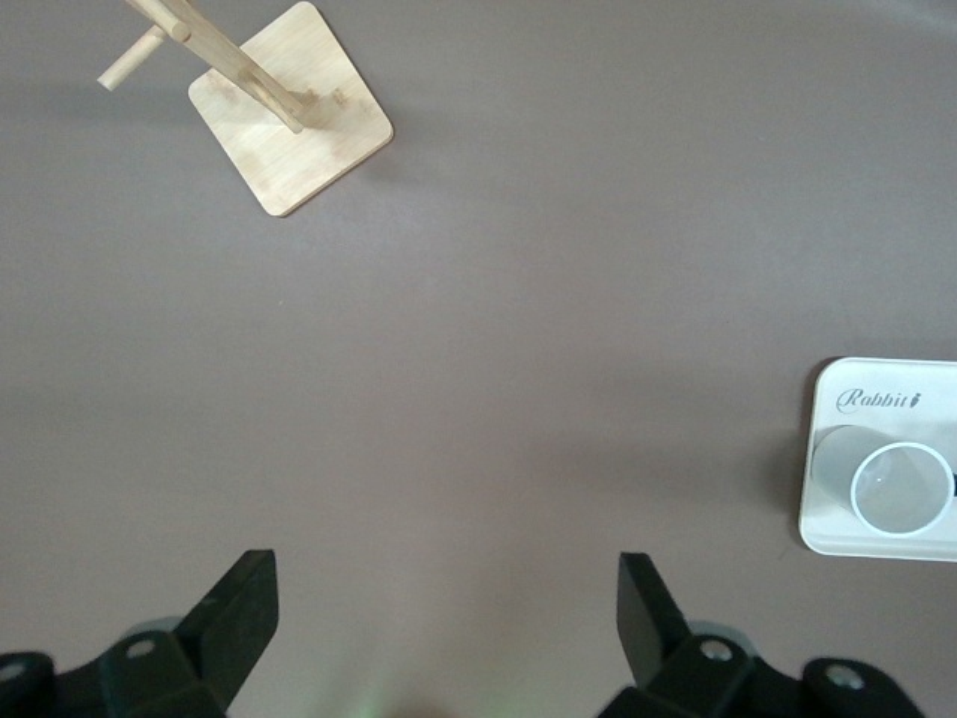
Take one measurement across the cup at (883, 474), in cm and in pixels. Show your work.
Actual size ≈ 8.9 cm
Edges: (868, 525), (894, 438)
Size in the image = √((894 - 868)² + (525 - 438)²) = 91 px
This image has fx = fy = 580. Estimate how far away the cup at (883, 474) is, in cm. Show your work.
Depth = focal length × actual size / size in the image = 580 × 8.9 / 91 = 56.7 cm
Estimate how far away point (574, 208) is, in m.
0.61
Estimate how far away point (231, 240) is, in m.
0.62
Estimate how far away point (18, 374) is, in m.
0.65
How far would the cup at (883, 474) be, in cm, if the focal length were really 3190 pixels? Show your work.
Depth = focal length × actual size / size in the image = 3190 × 8.9 / 91 = 312.0 cm
